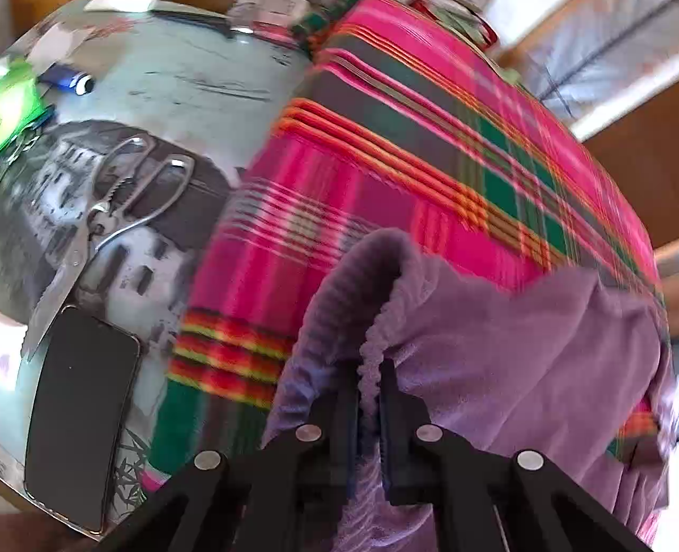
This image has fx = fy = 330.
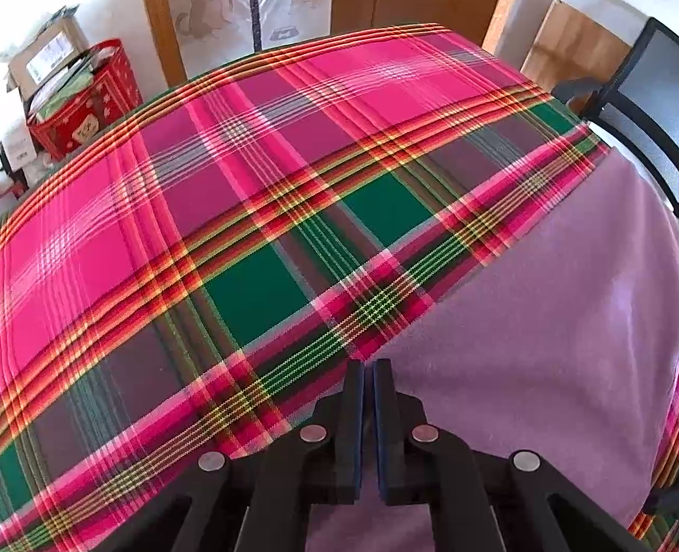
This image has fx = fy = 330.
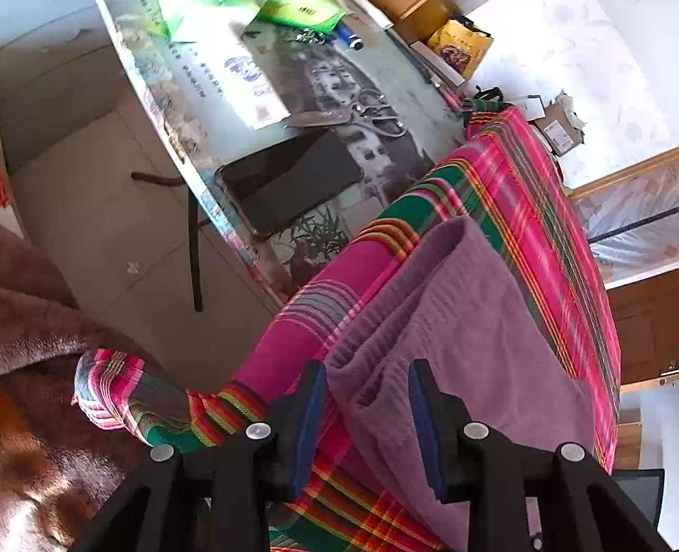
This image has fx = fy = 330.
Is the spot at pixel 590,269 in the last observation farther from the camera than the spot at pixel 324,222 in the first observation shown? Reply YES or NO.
YES
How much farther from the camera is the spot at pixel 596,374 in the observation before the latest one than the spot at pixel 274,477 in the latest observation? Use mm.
48 millimeters
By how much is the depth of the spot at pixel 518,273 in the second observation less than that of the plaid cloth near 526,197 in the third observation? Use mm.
233 millimeters
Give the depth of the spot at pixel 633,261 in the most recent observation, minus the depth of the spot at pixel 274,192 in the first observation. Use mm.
1255 millimeters
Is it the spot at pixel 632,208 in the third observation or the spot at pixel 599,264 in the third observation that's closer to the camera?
the spot at pixel 632,208 in the third observation
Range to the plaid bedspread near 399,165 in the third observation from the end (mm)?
184 millimeters
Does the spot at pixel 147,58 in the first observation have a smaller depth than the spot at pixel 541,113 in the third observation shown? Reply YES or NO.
YES
